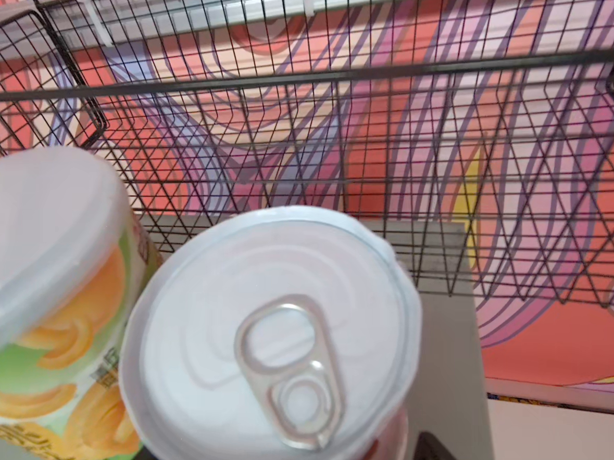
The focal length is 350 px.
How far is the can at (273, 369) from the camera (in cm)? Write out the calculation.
Real span ≈ 6.8 cm
Edges: (123, 348), (408, 389)
Span in the image = √((408 - 123)² + (389 - 348)²) = 288 px
Distance = focal length · real span / span in the image = 350 · 6.8 / 288 = 8.3 cm
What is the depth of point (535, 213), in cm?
31.8
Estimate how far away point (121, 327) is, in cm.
10.0
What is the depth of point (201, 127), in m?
0.334
